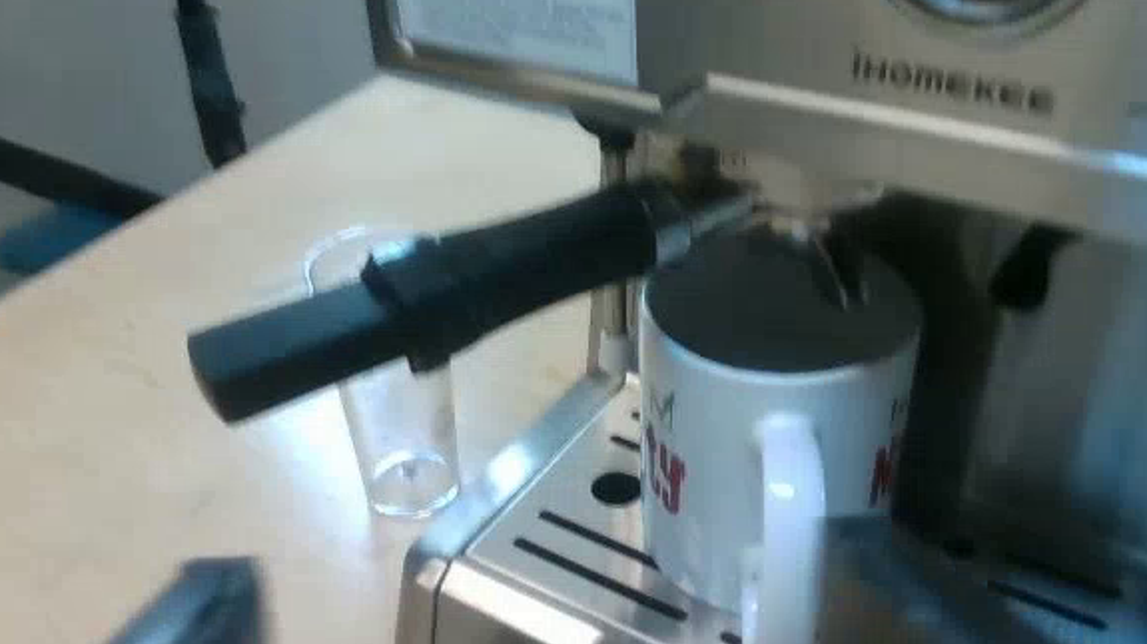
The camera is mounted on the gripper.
To push the handle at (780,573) off the nearer of the photo's left and right edges, which side of it do I poke, right or left?

left

Which side of the image has the mug in it, right or left?

right

Would turning the camera left swing it away from or toward the mug?

away from

